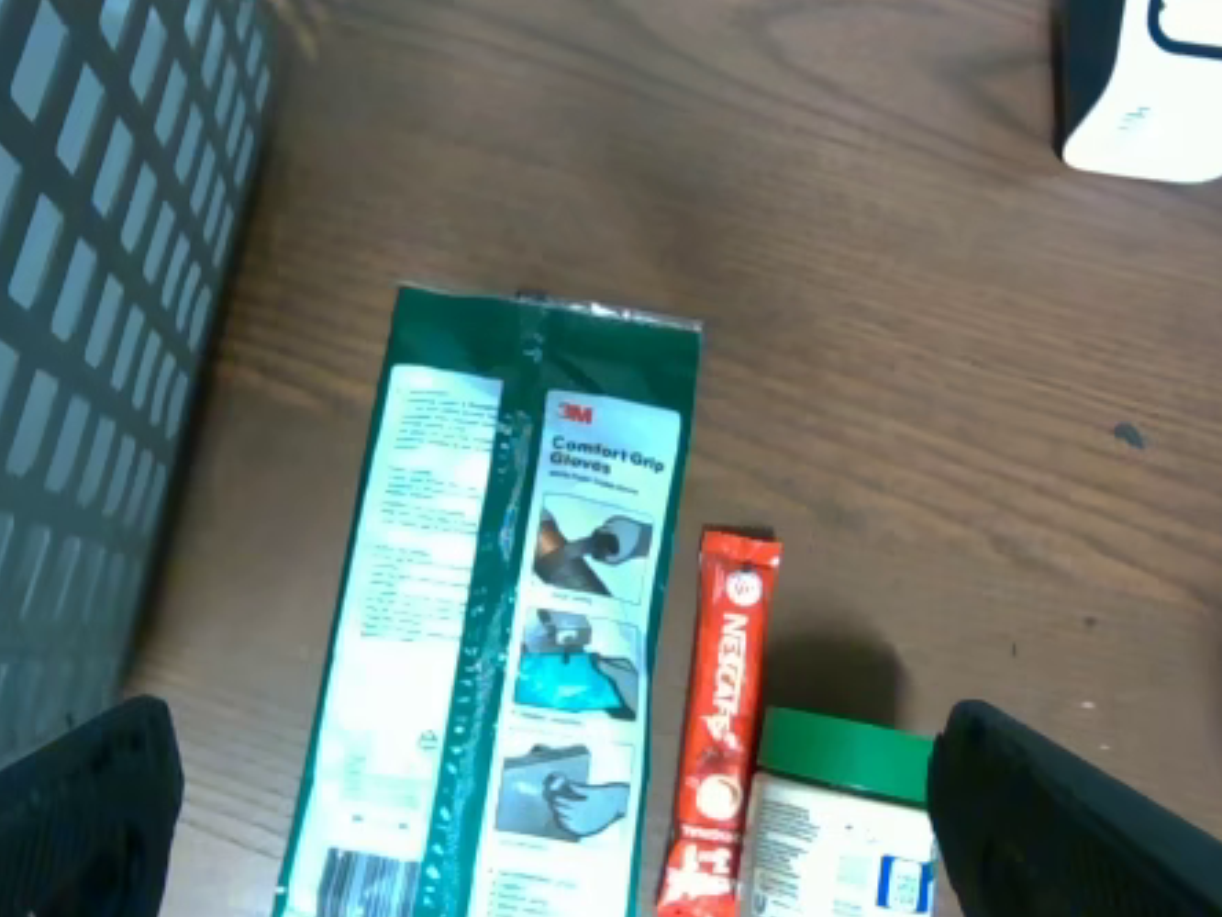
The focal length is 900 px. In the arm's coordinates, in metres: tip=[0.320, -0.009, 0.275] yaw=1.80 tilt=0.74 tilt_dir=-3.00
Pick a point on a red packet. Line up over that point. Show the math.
Red packet: at (741, 557)
Where the gripper would land: (490, 706)
Error right in the image ≈ 0.106 m
Error up in the image ≈ 0.062 m
Image right, in the arm's axes = (cos(yaw), sin(yaw)) = (cos(1.80), sin(1.80)) = (-0.227, 0.974)
Image up, in the arm's axes = (-sin(yaw), cos(yaw)) = (-0.974, -0.227)
Move = error right × image right + error up × image up = 0.106 × (-0.227, 0.974) + 0.062 × (-0.974, -0.227) = (-0.084, 0.089) m
Target = tip + move = (0.320, -0.009) + (-0.084, 0.089) = (0.236, 0.080) m
Length of the move = √((-0.084)² + 0.089²) = 0.122 m
Lined up already (within 0.02 m)? 0.122 ≥ 0.02, so no
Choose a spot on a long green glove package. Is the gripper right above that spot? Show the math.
Long green glove package: at (466, 827)
Where the gripper would land: (490, 706)
Error right in the image ≈ -0.008 m
Error up in the image ≈ -0.044 m
Image right, in the arm's axes = (cos(yaw), sin(yaw)) = (cos(1.80), sin(1.80)) = (-0.227, 0.974)
Image up, in the arm's axes = (-sin(yaw), cos(yaw)) = (-0.974, -0.227)
Move = error right × image right + error up × image up = -0.008 × (-0.227, 0.974) + (-0.044) × (-0.974, -0.227) = (0.045, 0.002) m
Target = tip + move = (0.320, -0.009) + (0.045, 0.002) = (0.365, -0.007) m
Length of the move = √(0.045² + 0.002²) = 0.045 m
Lined up (within 0.02 m)? 0.045 ≥ 0.02, so no
